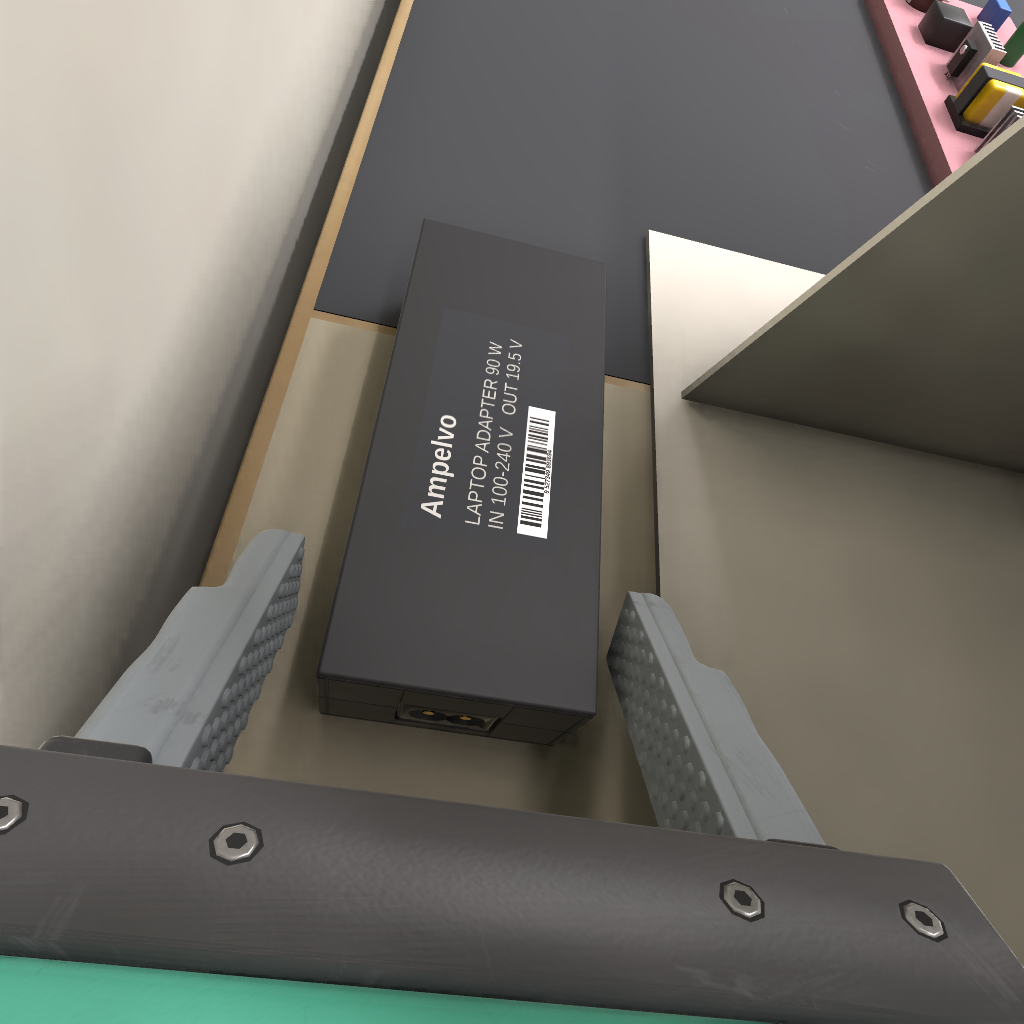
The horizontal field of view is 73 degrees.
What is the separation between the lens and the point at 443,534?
0.156m

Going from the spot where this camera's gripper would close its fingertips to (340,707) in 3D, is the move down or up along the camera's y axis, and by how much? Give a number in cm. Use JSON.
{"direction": "down", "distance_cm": 2.4}

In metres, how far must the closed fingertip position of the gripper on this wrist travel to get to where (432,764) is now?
0.040

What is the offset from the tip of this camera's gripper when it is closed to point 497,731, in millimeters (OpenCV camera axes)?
(8, 31, 0)

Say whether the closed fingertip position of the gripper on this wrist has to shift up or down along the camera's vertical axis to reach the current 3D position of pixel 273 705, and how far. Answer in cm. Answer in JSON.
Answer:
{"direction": "down", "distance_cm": 2.5}

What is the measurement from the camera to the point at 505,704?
0.143 m

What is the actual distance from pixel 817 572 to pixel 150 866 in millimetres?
199

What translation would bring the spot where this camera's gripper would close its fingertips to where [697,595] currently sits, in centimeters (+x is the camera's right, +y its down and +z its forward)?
(6.5, 0.4, 3.7)

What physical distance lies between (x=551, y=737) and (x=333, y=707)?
5.1 cm

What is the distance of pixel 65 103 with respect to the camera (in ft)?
0.331

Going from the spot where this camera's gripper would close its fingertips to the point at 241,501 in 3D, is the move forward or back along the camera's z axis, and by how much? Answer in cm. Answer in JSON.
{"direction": "forward", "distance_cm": 2.4}

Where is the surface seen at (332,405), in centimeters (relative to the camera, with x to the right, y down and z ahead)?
(-5.4, -3.2, 20.7)

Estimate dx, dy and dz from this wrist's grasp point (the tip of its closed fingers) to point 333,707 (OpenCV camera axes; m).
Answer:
(-0.029, 0.024, -0.006)

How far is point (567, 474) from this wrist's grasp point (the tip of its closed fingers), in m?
0.040

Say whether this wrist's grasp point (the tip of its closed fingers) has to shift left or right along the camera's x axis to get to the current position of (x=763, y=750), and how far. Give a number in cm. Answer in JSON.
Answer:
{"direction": "right", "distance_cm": 5.4}

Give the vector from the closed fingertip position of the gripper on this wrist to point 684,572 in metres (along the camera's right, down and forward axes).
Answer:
(0.062, -0.003, 0.040)

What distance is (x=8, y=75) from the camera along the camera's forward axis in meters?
0.088

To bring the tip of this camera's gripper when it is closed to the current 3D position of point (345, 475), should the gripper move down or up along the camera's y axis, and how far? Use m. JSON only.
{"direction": "up", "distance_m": 0.031}

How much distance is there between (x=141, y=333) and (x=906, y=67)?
0.449 metres

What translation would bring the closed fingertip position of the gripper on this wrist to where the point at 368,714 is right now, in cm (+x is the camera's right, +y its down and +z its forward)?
(-2.2, 2.6, -0.4)
